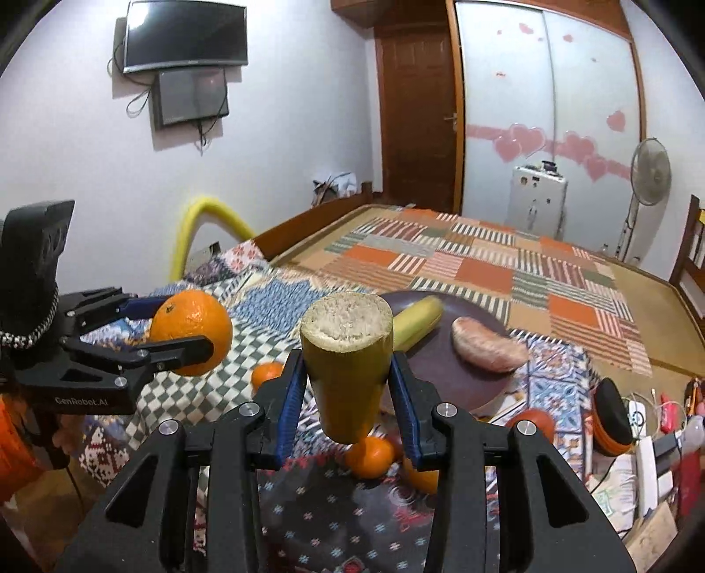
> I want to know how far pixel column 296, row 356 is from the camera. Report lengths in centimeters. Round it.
about 11 cm
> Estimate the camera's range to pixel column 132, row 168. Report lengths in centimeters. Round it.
about 83 cm
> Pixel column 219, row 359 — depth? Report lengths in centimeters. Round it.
about 17 cm
